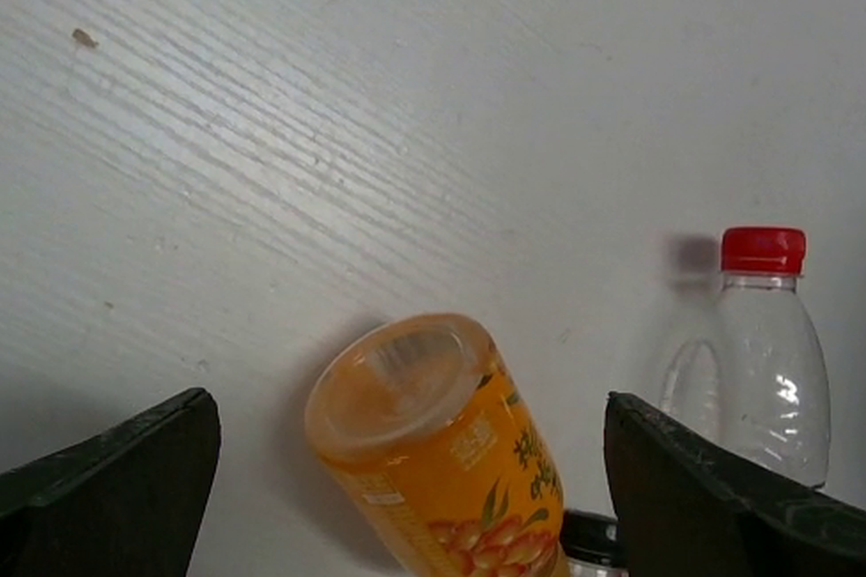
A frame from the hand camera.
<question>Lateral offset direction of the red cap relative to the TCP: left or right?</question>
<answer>right</answer>
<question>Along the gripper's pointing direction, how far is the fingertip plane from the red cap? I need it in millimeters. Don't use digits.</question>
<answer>one hundred eighteen millimetres</answer>
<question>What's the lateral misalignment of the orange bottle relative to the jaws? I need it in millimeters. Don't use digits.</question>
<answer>right two millimetres</answer>
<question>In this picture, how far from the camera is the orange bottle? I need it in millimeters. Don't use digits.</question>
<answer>one hundred eighty-four millimetres</answer>
